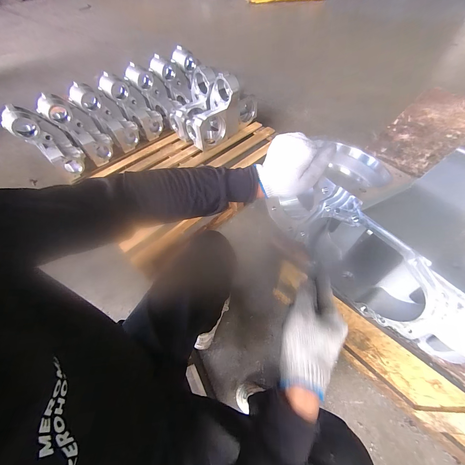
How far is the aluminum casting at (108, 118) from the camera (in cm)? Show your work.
Endpoints: (73, 82), (137, 146)
Real span ≈ 49.6 cm
Span in the image = √((137 - 73)² + (146 - 82)²) = 91 px
Focal length ≈ 220 px
Distance from the camera = focal length × real span / span in the image = 220 × 49.6 / 91 = 119.9 cm
